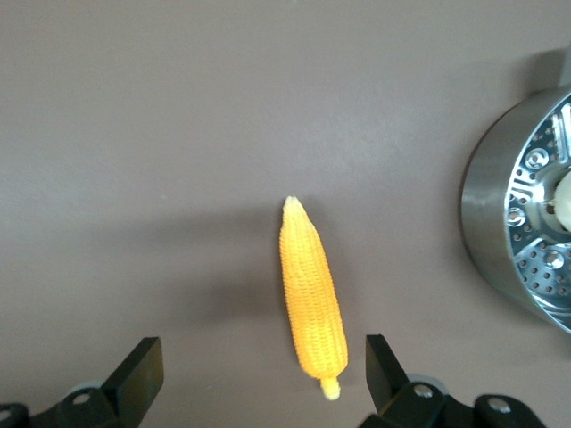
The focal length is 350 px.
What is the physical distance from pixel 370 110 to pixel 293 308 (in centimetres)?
20.1

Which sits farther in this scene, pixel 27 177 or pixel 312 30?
pixel 27 177

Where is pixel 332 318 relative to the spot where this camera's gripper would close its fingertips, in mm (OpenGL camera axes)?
(51, -34, -150)

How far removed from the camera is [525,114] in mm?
274

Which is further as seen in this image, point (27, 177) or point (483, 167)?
point (27, 177)

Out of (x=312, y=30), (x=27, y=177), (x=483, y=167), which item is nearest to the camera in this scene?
(x=483, y=167)

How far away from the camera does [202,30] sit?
0.33 meters

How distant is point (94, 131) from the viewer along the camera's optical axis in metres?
0.34

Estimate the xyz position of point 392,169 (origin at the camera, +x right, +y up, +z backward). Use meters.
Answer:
(0.102, 0.044, -0.337)

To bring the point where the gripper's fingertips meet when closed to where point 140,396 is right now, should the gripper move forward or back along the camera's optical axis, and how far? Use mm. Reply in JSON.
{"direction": "back", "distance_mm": 38}

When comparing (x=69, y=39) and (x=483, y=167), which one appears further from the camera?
(x=69, y=39)

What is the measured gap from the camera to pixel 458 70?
1.068 feet

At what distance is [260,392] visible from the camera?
363mm

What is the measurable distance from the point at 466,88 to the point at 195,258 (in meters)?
0.31

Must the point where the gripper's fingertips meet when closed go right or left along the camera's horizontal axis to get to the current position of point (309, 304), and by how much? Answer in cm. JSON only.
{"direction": "right", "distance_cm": 3.0}

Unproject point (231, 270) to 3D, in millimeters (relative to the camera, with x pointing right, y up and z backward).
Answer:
(-57, -56, -351)

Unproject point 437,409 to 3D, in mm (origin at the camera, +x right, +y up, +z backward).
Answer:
(42, -54, -96)

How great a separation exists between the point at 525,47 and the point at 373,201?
0.660ft

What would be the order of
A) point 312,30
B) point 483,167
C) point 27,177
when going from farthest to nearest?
point 27,177
point 312,30
point 483,167

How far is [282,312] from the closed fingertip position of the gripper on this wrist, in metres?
0.20

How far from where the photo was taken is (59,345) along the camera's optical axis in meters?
0.36

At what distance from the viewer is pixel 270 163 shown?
0.34 metres

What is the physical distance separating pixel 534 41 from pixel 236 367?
433mm

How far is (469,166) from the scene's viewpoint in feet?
1.09

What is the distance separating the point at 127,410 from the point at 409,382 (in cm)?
9.5

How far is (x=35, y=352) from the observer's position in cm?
36.5

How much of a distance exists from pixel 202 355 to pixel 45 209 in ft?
0.72
